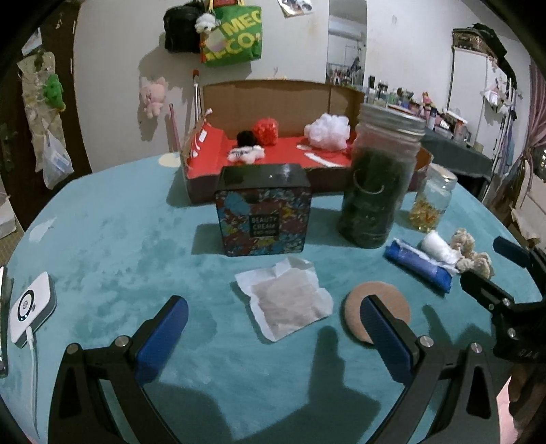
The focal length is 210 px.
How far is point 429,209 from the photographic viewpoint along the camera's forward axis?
19.2cm

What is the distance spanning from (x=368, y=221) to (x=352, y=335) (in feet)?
0.322

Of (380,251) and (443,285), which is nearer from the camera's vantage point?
(443,285)

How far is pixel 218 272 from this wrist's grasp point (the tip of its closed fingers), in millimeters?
55

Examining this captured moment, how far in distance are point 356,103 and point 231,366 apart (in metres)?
0.538

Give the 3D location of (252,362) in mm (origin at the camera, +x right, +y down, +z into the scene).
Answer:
(-13, 76, 111)

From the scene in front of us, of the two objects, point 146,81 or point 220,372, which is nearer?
point 220,372

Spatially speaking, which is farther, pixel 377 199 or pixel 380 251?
pixel 380 251

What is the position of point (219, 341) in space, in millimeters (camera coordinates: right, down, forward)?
(-35, 67, 120)

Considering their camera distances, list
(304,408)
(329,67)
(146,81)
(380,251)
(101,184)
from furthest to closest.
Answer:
(329,67) > (146,81) > (101,184) > (380,251) > (304,408)

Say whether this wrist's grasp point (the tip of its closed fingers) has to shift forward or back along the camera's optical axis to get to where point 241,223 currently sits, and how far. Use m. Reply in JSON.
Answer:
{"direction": "forward", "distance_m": 0.024}

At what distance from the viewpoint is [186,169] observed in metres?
0.203

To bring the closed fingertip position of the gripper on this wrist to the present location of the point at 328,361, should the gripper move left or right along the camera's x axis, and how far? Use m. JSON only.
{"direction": "right", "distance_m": 0.035}

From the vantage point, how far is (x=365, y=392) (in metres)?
0.092

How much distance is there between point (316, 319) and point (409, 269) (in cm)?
10.9

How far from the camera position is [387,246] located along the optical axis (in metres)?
0.190

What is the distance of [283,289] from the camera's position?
0.142m

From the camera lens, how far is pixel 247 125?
41.0 centimetres

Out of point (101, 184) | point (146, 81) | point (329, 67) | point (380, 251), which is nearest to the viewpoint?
point (380, 251)

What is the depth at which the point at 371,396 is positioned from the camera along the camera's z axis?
9.0 cm

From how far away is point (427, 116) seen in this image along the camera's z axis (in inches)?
37.48

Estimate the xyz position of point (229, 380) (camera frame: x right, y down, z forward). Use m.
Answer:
(-0.026, 0.085, 0.100)

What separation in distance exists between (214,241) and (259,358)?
114mm

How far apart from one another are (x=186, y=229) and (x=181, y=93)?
49.24 inches

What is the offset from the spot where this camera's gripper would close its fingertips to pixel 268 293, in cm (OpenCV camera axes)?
(-0.3, 0.4, 1.0)

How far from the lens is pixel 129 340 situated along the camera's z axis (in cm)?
6.2

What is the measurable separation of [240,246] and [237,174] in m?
0.058
